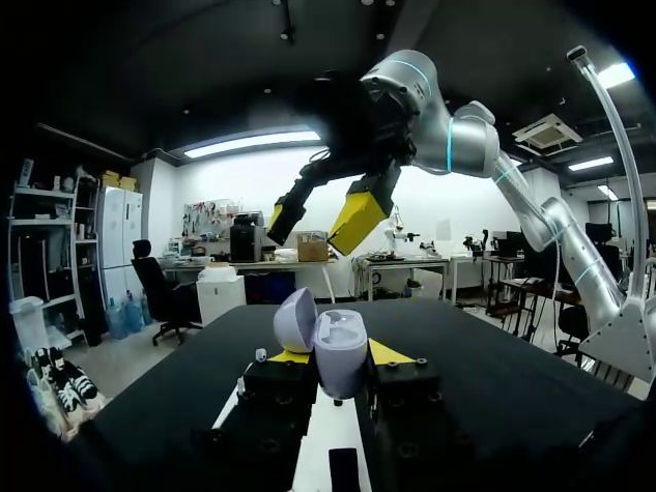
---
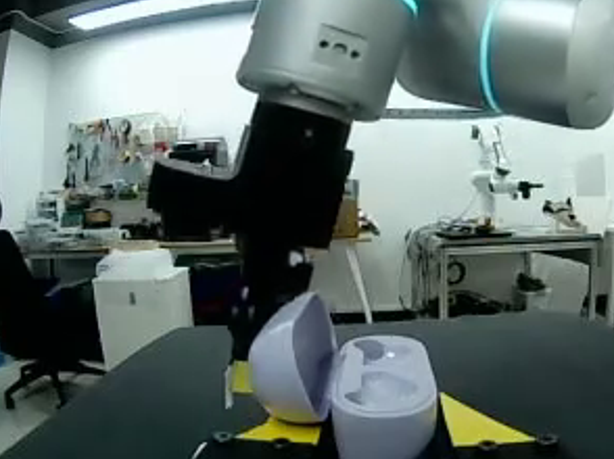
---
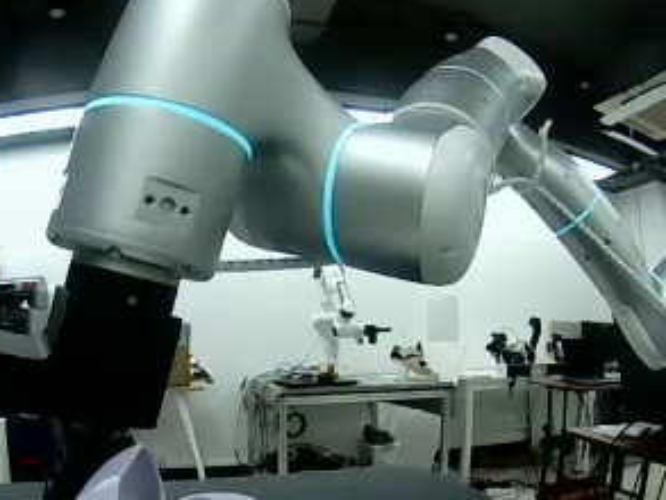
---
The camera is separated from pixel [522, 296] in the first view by 0.78 m.
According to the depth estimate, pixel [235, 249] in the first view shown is 2.63 m from the camera.
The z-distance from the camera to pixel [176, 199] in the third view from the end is 3.17 m.
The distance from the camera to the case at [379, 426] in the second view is 0.08 m.
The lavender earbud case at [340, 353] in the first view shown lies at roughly 0.09 m from the camera.
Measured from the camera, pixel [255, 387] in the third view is 2.58 m away.
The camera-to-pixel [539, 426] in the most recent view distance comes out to 3.50 m.
